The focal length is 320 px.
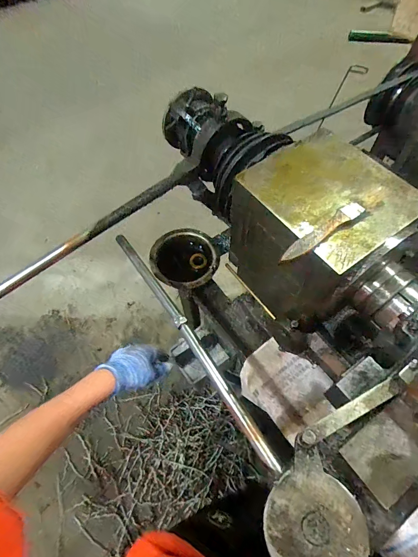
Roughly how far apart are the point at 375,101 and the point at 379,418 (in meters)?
0.571

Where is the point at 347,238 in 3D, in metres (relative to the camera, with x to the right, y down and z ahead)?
(0.145, -0.042, 0.334)

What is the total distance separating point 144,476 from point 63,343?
657 mm

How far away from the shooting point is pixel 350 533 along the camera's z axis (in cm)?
31.5

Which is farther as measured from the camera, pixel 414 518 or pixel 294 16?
pixel 294 16

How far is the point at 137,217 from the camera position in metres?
1.670

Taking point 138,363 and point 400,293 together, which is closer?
point 400,293

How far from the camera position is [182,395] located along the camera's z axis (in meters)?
1.233

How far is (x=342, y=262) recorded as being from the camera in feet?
1.060

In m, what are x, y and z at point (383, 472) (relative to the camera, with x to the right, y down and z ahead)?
(0.193, 0.214, 0.351)

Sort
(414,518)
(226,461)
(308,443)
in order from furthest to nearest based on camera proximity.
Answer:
(226,461)
(414,518)
(308,443)

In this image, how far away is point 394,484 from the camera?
13.61 inches

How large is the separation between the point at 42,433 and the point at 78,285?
138.6cm

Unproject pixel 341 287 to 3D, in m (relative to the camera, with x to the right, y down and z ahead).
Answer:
(0.143, 0.010, 0.344)

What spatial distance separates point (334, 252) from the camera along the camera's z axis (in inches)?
12.91

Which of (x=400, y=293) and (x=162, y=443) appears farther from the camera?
(x=162, y=443)

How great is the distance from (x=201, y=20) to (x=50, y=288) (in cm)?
128.4

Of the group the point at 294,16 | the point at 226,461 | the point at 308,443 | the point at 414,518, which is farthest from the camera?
the point at 294,16

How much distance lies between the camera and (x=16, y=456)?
0.363 metres

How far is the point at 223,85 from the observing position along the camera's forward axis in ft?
4.369

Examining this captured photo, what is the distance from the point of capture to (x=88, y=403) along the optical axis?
436 mm

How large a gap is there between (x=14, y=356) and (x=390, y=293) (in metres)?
1.495

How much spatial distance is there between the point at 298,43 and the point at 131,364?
1.446 meters
